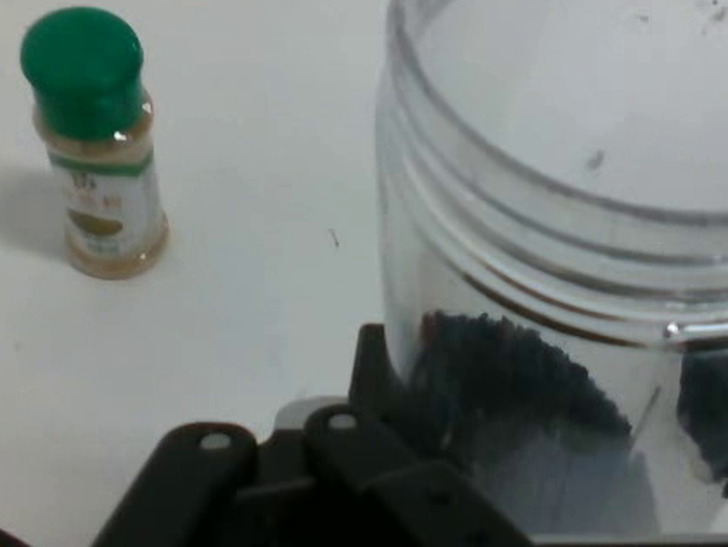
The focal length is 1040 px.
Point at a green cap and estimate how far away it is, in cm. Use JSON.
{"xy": [82, 52], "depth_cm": 32.2}
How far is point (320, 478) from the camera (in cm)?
13.9
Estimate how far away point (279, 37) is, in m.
0.478
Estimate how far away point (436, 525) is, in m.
0.111
